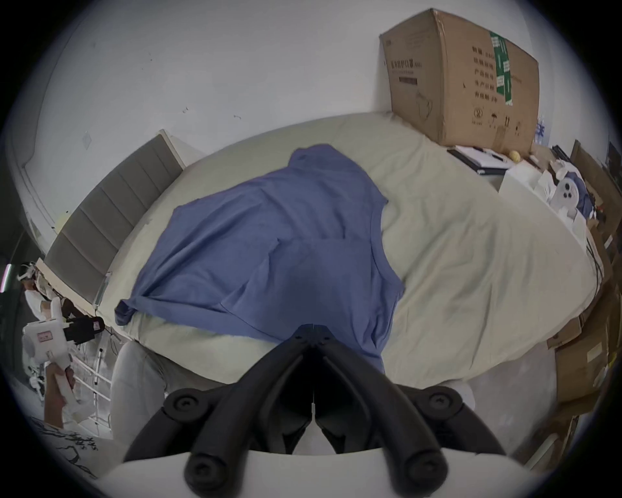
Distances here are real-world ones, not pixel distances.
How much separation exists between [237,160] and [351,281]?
75.7cm

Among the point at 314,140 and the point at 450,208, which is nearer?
the point at 450,208

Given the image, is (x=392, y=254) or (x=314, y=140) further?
(x=314, y=140)

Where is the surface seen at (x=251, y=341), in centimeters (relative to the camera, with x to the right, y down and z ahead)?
(-7.9, 12.4, 21.9)

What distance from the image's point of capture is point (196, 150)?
1051mm

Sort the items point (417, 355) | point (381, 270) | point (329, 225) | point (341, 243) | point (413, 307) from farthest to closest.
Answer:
1. point (329, 225)
2. point (341, 243)
3. point (381, 270)
4. point (413, 307)
5. point (417, 355)

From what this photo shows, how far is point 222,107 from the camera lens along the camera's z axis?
83.3cm

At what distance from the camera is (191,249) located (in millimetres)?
354

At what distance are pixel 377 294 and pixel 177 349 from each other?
13.07 inches

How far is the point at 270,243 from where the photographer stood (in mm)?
327

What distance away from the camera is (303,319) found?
0.218m

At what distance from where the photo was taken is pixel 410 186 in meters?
0.341

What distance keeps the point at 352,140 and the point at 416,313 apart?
0.587 metres

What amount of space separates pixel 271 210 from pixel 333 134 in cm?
49.0

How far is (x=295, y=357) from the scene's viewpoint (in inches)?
2.92

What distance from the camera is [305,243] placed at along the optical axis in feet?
0.989

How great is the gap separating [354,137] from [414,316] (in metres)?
0.617

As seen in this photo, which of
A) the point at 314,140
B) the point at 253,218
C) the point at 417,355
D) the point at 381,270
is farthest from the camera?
the point at 314,140

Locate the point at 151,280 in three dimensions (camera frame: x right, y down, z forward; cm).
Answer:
(-37.8, 7.5, 32.6)

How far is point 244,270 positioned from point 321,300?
0.148 meters

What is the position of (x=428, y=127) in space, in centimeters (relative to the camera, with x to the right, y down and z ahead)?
(43.4, -44.8, 49.3)

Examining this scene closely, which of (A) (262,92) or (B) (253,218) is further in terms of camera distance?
(A) (262,92)

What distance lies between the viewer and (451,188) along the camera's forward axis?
31.4cm
